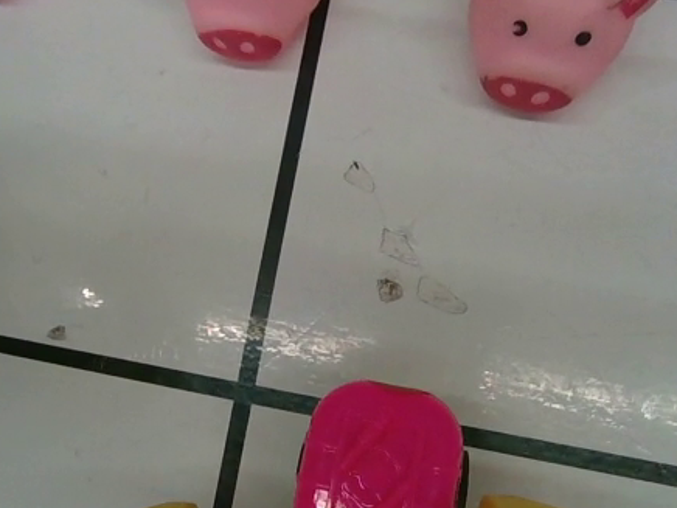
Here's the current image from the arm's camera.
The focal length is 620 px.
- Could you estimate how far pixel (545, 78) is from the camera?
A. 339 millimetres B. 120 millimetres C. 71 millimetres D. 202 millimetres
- B.
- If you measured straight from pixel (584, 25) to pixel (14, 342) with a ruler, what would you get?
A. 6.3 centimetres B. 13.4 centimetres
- B.
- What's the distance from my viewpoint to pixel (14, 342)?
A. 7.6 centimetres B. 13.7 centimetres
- B.
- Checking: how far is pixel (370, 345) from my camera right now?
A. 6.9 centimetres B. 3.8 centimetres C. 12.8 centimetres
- C.
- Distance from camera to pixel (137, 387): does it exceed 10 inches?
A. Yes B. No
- B.
